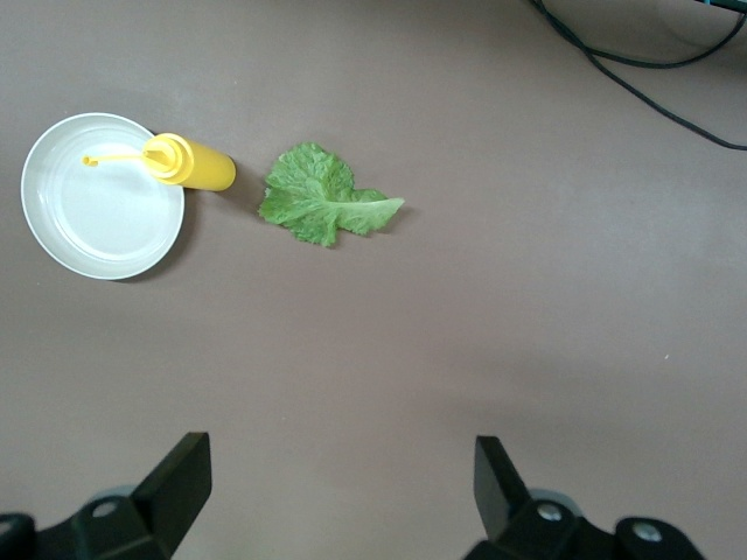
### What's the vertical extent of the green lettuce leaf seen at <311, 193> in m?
~0.034 meters

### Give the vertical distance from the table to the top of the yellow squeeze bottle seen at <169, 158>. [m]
~0.160 meters

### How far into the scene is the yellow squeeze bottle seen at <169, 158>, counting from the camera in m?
~0.411 meters

